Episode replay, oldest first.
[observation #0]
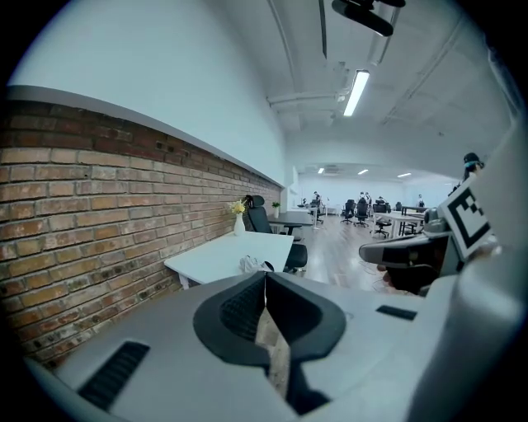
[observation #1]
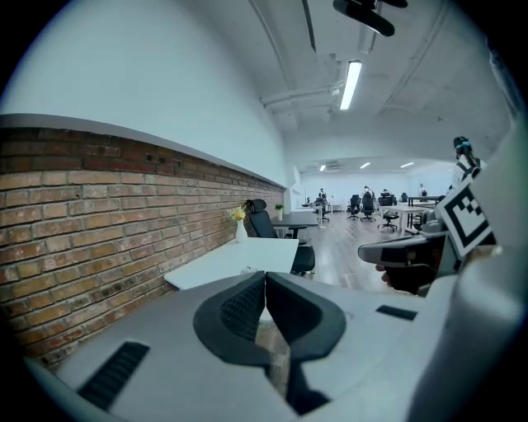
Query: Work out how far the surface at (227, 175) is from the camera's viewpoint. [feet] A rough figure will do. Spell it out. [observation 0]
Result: four feet
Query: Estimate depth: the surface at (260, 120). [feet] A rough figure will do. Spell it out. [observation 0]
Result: five feet
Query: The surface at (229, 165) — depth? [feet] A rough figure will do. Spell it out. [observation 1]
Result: three feet
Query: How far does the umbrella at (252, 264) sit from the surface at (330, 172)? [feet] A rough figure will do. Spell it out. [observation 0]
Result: nineteen feet
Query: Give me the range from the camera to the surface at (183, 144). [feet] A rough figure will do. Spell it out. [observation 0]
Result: two feet
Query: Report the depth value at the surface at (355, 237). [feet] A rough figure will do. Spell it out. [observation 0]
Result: eleven feet
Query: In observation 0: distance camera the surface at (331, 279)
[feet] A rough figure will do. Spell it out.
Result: five feet
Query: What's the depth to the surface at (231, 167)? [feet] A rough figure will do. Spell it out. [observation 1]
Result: four feet
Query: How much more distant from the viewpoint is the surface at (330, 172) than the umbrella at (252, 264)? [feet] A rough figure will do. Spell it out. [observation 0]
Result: fifteen feet
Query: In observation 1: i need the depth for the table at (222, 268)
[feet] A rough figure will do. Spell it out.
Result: two feet
